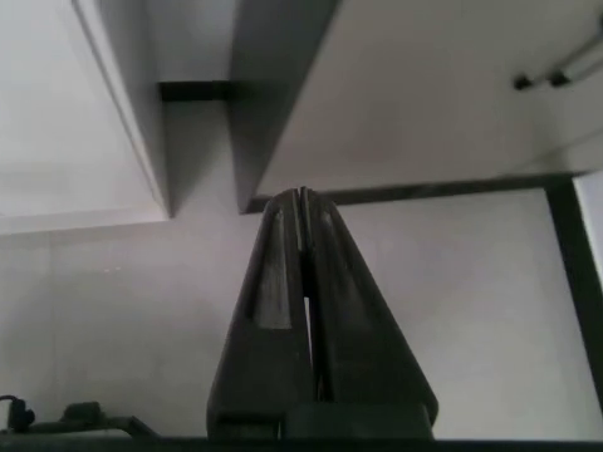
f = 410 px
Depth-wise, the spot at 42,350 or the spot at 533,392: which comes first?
The spot at 42,350.
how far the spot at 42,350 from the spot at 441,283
39.0 in.
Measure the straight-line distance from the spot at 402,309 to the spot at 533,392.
17.7 in.
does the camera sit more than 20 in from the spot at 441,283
Yes.
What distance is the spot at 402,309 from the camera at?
43.3 in.
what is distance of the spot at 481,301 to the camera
46.0 in.
